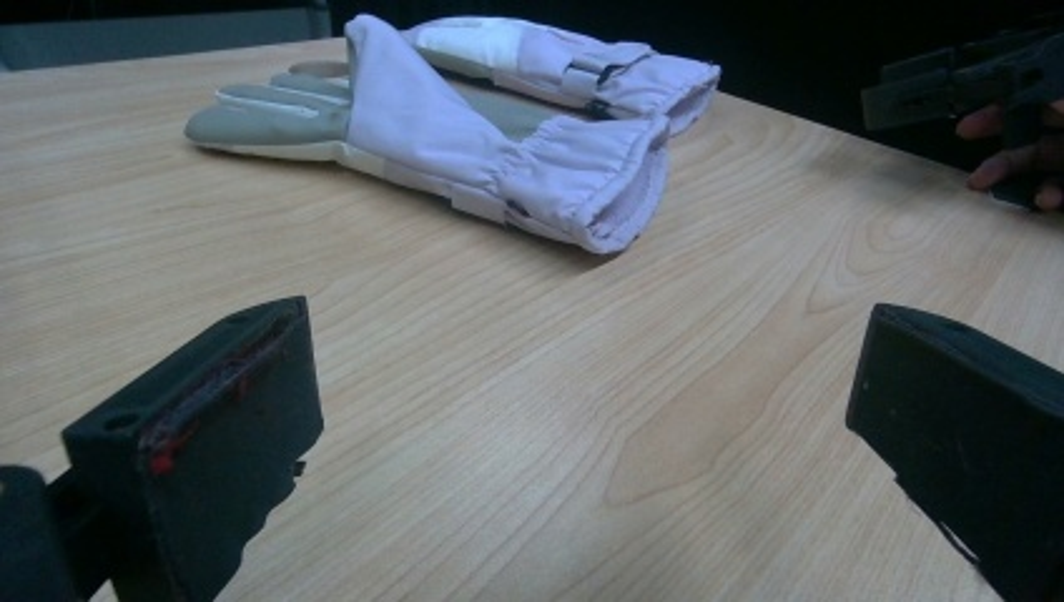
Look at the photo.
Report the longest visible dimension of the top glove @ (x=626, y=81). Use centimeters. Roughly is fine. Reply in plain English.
Somewhere around 23 cm.
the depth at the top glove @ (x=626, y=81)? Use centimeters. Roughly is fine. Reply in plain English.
About 35 cm from the camera.
